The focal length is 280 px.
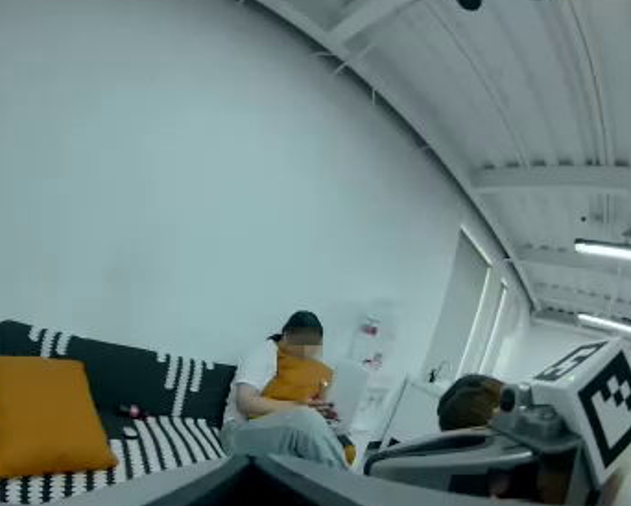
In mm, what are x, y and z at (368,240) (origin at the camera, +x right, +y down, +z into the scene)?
(384, -92, 2112)

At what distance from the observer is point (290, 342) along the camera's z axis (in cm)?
135.4

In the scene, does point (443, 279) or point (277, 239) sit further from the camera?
point (443, 279)

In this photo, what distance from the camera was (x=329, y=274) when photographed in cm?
187.8

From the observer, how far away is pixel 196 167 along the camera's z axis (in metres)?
1.338

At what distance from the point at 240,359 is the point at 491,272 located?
3.793m

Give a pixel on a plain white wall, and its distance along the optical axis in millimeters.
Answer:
[28,132], 823 millimeters

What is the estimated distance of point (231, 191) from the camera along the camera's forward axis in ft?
4.775

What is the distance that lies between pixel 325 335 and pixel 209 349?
0.828 m

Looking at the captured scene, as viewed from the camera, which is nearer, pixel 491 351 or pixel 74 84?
pixel 74 84

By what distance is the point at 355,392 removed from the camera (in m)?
1.672

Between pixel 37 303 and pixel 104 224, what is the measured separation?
1.579ft

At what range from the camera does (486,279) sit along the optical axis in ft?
12.385

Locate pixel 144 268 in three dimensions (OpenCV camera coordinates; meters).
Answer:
(-0.798, 0.045, 1.158)

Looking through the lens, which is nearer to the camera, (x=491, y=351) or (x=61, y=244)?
(x=61, y=244)

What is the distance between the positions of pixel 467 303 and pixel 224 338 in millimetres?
3123

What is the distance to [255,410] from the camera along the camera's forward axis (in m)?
1.046

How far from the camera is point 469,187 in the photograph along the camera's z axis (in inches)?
112.45
